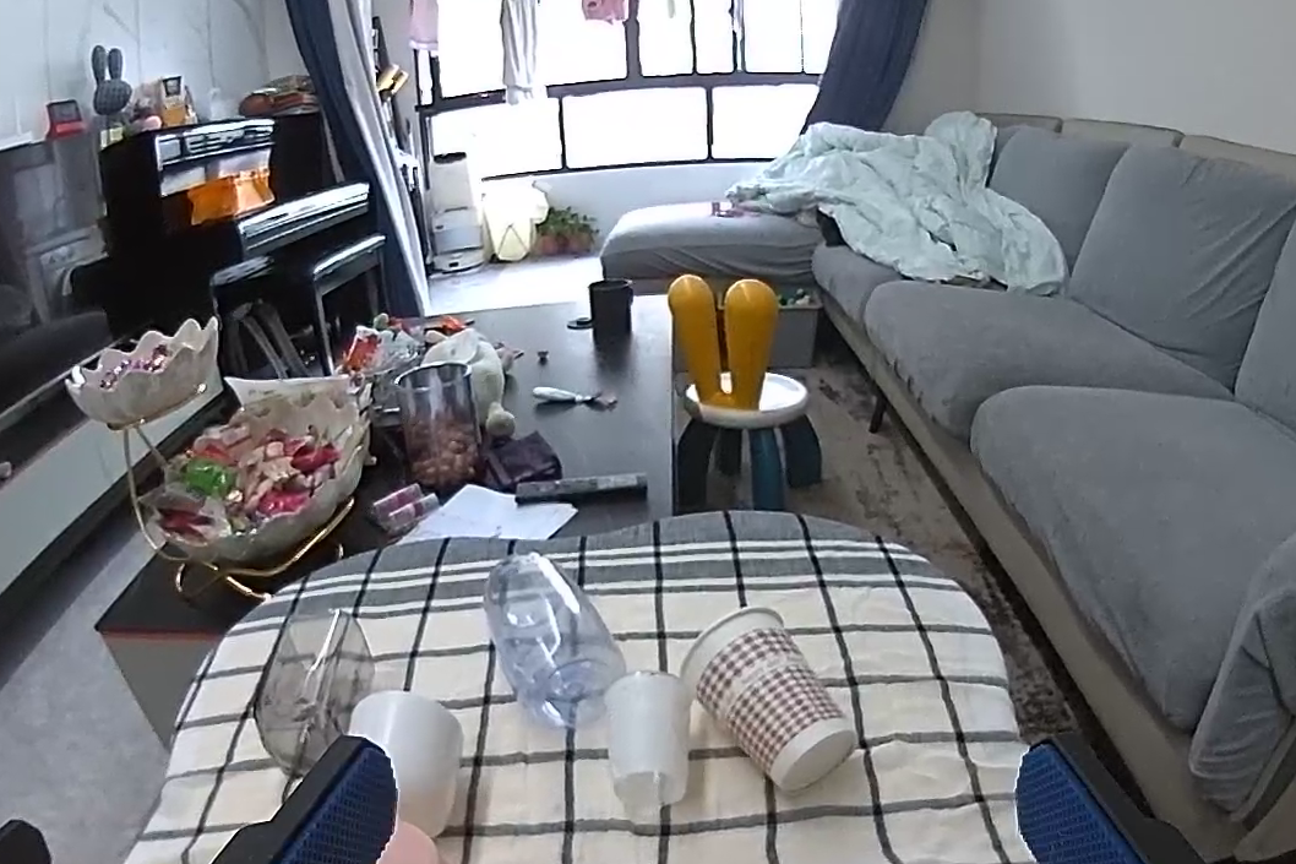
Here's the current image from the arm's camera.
Q1. With respect to the patterned paper cup at (745, 670), is the white cup at (419, 732) on the right or the left as seen in the photo?
A) right
B) left
A1. B

Q2. Is the patterned paper cup at (745, 670) too wide for gripper fingers that max out at 0.07 metres?
A) Yes
B) No
A2. B

